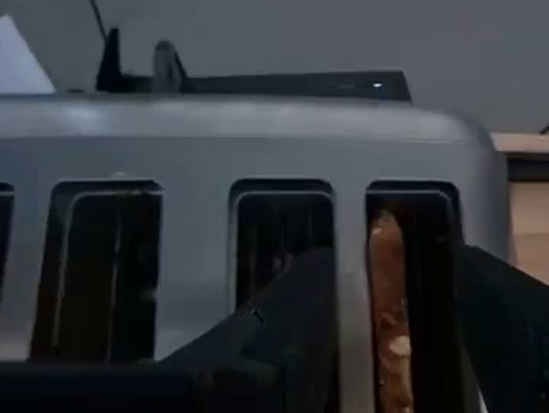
- Find the distance between the toast slice near (390, 319) and the camera.
- 15.8 cm
- Compared with the spot at pixel (269, 130), is the spot at pixel (537, 302) farther from the camera?
- no
- Judge whether the spot at pixel (101, 98) lies more than 10 cm away from the camera.
- yes
- How far apart are the spot at pixel (537, 302) and the toast slice near (390, 319) in real space, point to point?
- 9.0 cm
